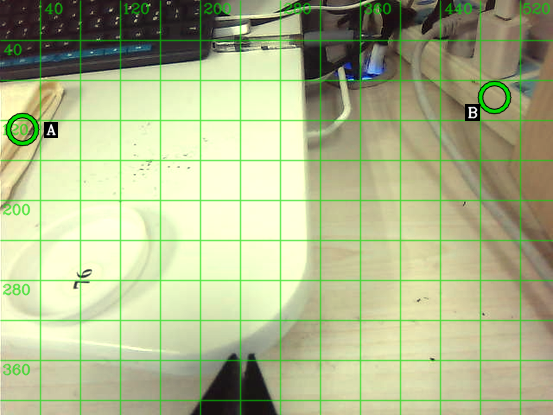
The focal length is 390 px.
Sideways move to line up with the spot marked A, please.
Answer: left 17.9 centimetres
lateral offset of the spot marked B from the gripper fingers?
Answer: right 16.5 centimetres
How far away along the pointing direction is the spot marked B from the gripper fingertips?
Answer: 23.8 centimetres
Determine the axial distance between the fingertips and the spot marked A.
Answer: 20.1 centimetres
